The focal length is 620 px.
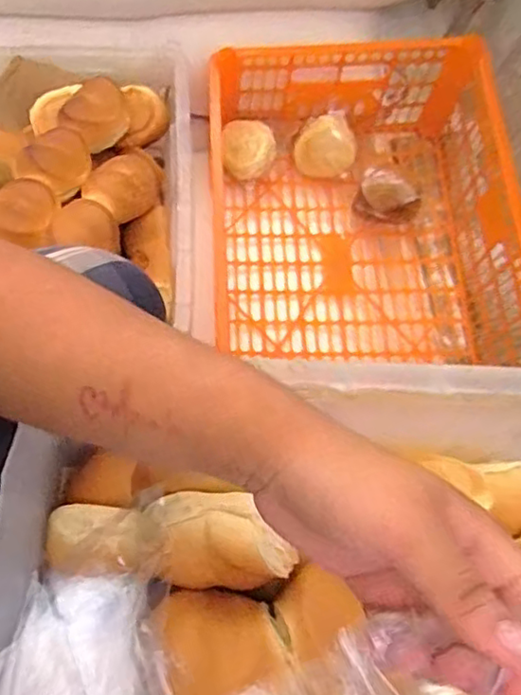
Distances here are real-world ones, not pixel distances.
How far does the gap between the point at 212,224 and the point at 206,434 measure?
44.2 cm

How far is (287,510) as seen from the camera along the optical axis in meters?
0.251

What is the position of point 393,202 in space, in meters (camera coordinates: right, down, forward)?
(0.147, -0.177, 0.807)

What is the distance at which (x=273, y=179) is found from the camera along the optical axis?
0.868 metres

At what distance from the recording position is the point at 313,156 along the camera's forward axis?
829mm

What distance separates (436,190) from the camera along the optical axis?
2.915 feet

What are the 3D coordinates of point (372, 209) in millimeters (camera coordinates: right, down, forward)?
(125, -172, 823)

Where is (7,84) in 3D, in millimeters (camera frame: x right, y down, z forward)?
(-327, -334, 740)

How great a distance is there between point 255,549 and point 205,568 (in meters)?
0.034

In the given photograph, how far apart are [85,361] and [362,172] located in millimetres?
678

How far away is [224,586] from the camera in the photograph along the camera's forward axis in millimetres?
364

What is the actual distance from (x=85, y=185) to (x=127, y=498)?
1.298ft

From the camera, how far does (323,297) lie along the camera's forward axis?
80.3 cm

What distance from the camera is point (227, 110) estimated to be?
2.756ft

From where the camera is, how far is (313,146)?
0.822m

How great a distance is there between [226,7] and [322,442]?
2.359ft

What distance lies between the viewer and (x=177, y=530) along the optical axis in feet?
1.120

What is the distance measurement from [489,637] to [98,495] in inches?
10.49
